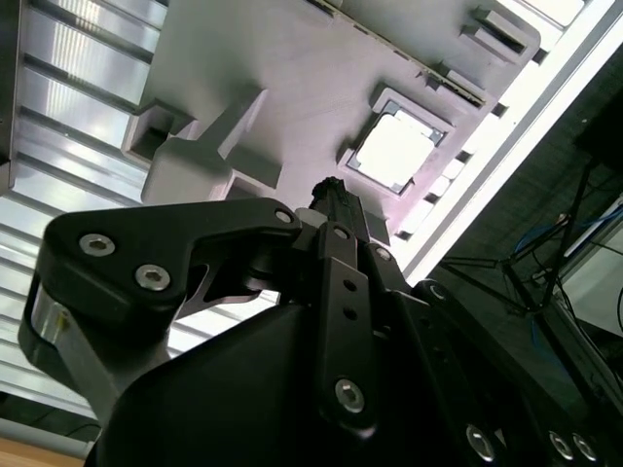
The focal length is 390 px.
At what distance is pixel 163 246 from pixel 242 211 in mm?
31

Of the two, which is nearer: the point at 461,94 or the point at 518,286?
the point at 461,94

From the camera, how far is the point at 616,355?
1.47 m

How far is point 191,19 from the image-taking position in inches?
9.61

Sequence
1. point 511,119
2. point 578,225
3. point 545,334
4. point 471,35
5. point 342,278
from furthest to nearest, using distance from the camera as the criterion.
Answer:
point 578,225 > point 545,334 > point 511,119 > point 471,35 > point 342,278

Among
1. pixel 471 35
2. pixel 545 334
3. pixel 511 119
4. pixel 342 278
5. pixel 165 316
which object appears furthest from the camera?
pixel 545 334

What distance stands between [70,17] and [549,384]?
2058 millimetres

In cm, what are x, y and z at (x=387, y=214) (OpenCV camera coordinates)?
(6.3, -1.3, 31.1)

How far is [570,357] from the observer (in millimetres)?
867

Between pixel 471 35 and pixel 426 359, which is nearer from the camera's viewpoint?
pixel 426 359

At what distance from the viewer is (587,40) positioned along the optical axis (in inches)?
9.66

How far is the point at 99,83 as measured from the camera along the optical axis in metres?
0.27

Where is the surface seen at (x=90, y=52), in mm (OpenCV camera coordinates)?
(-151, -123, 262)

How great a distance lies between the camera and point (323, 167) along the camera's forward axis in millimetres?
292

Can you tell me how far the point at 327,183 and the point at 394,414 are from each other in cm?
11.1

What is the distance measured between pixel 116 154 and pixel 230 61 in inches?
4.76

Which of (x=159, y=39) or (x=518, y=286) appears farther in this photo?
(x=518, y=286)

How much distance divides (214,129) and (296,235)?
3.43 inches

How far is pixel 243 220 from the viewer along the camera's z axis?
10.7 cm

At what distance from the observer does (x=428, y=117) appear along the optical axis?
10.12 inches

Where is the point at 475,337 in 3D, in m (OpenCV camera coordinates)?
(0.046, 0.030, 0.106)

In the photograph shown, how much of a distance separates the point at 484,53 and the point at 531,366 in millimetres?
1753

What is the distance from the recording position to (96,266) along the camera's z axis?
0.07m
